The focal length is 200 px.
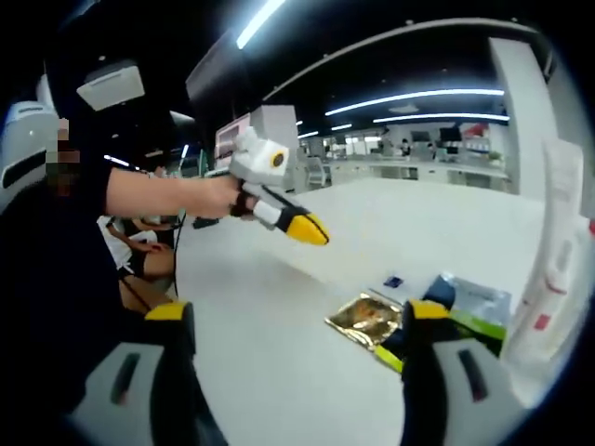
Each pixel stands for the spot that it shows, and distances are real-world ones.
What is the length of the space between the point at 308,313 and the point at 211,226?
1.655 ft

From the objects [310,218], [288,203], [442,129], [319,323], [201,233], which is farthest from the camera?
[442,129]

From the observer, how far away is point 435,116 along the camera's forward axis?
367.1 centimetres

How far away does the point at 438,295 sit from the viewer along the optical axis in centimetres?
17.1

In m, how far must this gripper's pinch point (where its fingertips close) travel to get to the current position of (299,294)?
0.119

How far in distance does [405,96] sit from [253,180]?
518.3 centimetres

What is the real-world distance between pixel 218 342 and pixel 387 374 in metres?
0.167

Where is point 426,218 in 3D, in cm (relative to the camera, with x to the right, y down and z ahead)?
(32.3, -0.3, 41.0)

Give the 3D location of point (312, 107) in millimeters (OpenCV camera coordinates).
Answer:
(454, -3168, 4814)

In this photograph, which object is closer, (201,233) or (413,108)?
(201,233)

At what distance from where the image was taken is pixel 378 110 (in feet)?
14.670

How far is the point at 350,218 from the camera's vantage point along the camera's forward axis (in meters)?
0.493

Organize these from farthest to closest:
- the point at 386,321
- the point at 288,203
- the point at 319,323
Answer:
the point at 288,203, the point at 319,323, the point at 386,321

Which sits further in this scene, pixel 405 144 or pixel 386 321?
pixel 405 144

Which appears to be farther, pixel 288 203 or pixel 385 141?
pixel 385 141

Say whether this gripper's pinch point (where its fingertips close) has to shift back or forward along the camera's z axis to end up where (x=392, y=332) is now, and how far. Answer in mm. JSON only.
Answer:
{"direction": "forward", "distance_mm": 20}

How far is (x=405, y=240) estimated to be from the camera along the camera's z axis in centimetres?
33.0

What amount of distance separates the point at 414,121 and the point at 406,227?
545.4 centimetres

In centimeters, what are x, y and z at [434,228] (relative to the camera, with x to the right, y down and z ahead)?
(30.6, 1.8, 35.5)

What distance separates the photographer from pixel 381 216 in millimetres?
482

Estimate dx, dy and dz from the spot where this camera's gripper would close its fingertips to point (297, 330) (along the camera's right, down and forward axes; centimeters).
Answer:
(-1.1, 5.9, 5.2)

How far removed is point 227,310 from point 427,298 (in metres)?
0.242

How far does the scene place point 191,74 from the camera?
81.8cm

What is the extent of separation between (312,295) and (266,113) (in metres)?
5.091

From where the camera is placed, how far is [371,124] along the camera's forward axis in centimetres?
480.8

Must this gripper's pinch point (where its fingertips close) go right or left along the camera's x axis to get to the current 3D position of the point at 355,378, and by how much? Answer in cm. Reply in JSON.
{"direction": "right", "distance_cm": 3.6}

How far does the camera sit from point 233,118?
2.970 feet
